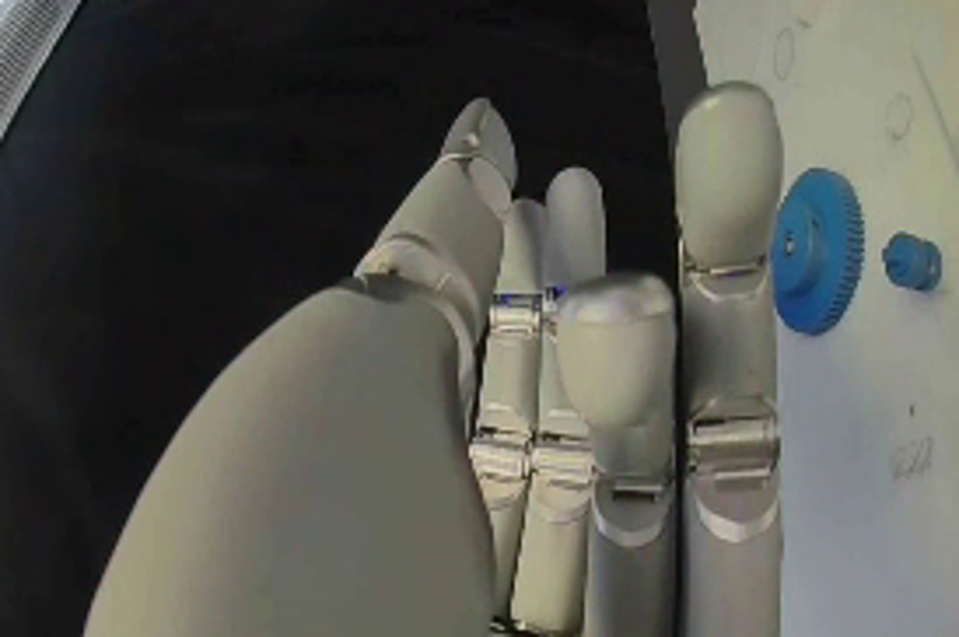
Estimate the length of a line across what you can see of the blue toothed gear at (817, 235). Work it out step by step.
Real size ≈ 5.8 cm
Opposite edges: (817, 169), (817, 334)
Apparent size = 334 - 169 = 165 px
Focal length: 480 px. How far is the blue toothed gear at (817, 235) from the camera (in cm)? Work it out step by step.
Depth = focal length · real size / apparent size = 480 · 5.8 / 165 = 16.9 cm
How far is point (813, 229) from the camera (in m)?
0.156
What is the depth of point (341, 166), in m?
0.822
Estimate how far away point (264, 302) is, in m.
0.764
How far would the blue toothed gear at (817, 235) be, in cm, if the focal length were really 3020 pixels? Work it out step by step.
Depth = focal length · real size / apparent size = 3020 · 5.8 / 165 = 106.2 cm
